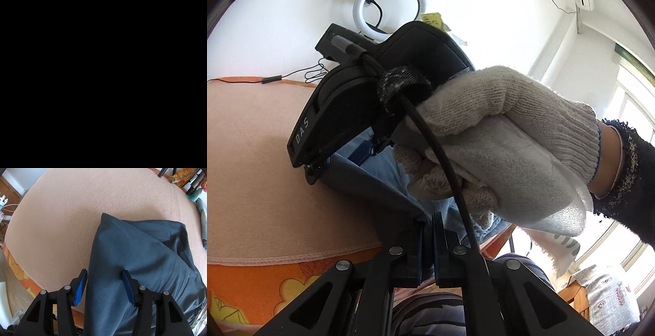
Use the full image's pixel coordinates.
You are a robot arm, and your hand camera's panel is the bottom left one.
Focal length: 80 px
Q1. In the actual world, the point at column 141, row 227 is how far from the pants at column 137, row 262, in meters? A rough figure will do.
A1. 0.07 meters

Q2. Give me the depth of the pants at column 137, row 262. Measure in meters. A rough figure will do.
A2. 0.13 meters

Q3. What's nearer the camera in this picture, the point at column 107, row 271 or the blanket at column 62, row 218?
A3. The point at column 107, row 271

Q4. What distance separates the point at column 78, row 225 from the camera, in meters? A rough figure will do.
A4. 0.16 meters

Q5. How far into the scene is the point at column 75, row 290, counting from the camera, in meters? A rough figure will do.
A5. 0.07 meters

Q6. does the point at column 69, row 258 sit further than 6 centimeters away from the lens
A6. Yep

